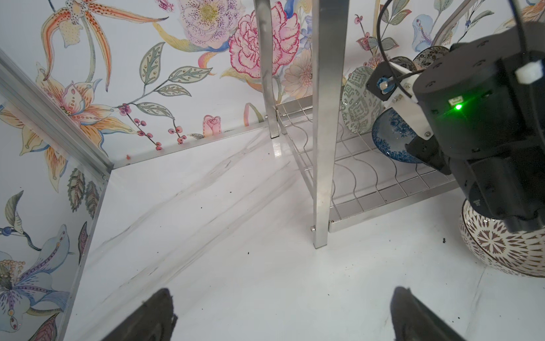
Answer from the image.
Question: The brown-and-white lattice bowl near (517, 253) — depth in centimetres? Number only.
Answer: 28.6

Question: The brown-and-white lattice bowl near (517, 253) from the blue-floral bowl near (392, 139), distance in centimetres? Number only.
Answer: 22.3

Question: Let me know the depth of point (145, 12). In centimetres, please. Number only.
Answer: 40.0

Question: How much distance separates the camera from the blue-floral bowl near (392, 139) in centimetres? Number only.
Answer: 38.6

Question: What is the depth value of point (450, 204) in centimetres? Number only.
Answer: 35.7

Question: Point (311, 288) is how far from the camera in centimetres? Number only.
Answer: 31.9

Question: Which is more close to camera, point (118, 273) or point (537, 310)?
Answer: point (537, 310)

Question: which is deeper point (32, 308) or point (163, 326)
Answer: point (32, 308)

